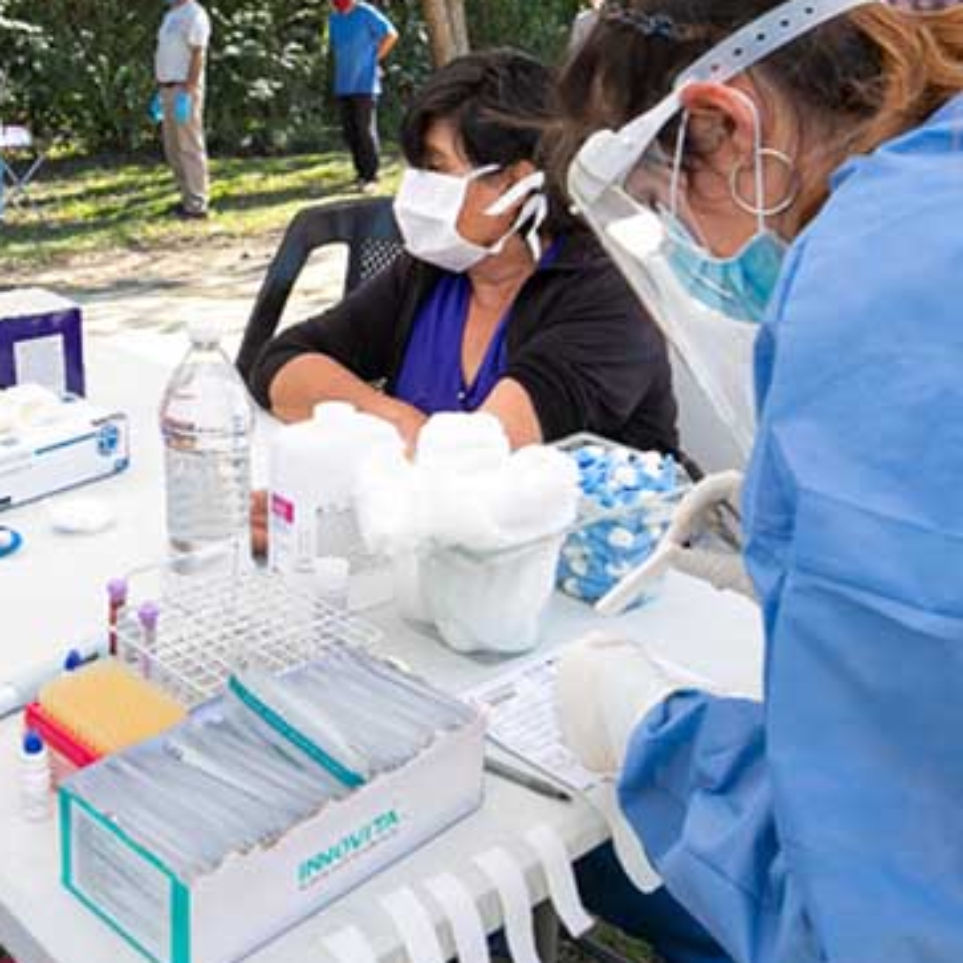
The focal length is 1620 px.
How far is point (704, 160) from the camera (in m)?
0.914
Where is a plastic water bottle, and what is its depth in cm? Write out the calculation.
Position in the image: (208, 462)
Opposite edges: (205, 324), (208, 579)
Apparent size = √((208 − 205)² + (579 − 324)²) = 255 px
Actual size ≈ 18.3 cm
Distance = focal length × actual size / apparent size = 1620 × 18.3 / 255 = 116.3 cm
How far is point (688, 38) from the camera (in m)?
0.907
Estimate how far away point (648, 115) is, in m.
0.916
